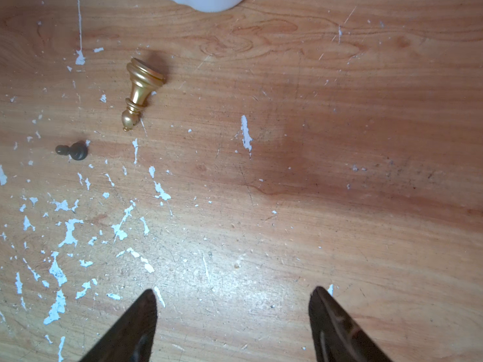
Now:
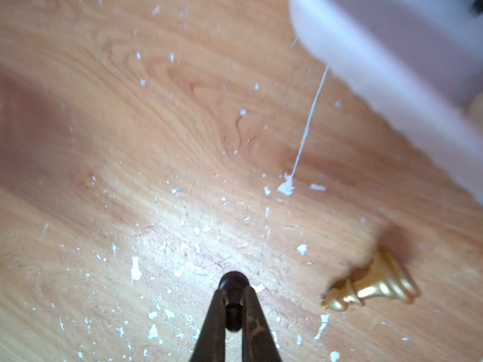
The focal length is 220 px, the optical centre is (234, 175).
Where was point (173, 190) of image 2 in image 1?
[12, 99]
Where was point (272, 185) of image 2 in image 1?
[71, 63]
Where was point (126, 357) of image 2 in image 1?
[12, 257]
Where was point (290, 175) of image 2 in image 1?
[79, 50]
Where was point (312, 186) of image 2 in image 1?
[95, 50]
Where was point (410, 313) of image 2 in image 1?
[185, 108]
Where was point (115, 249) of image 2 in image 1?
out of view
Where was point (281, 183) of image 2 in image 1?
[76, 58]
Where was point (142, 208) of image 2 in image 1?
out of view
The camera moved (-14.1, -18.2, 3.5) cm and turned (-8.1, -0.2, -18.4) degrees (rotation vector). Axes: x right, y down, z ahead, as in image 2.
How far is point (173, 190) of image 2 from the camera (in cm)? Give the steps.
Same point in image 1: (12, 99)
Lens distortion: small, but non-square pixels can throw off triangulation
Depth by eye ≈ 17.3 cm
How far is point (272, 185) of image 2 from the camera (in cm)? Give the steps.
Same point in image 1: (71, 63)
Lens distortion: small, but non-square pixels can throw off triangulation
Depth by eye ≈ 15.9 cm
